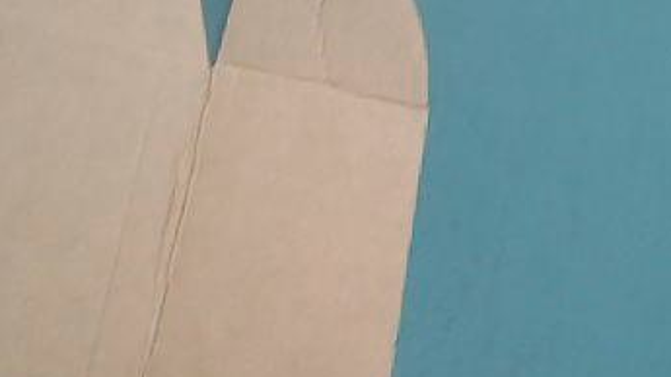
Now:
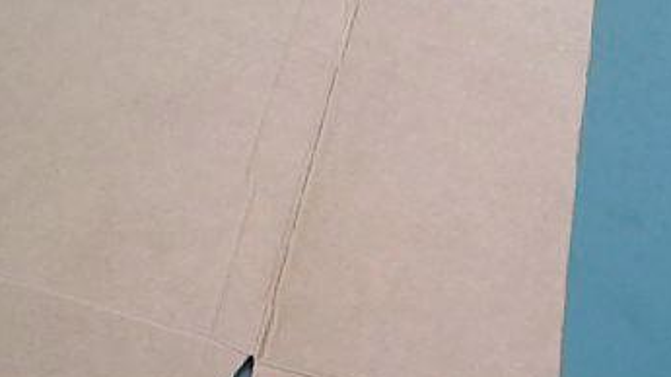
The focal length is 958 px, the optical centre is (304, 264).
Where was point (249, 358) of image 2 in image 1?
out of view
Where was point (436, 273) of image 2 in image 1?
out of view
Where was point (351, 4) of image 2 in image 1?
[159, 291]
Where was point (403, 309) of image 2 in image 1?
out of view
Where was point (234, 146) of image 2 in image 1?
out of view
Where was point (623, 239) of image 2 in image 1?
out of view
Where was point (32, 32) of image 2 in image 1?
out of view
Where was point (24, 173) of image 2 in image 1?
out of view
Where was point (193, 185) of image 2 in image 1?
out of view
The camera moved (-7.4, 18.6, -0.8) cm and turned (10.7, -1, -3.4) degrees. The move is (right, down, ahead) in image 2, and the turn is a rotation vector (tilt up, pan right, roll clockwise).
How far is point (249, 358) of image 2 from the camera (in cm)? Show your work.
In image 1: out of view, so can't triangulate
Depth by eye ≈ 30.7 cm
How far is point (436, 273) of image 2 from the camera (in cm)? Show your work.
In image 1: out of view, so can't triangulate
Depth by eye ≈ 33.2 cm
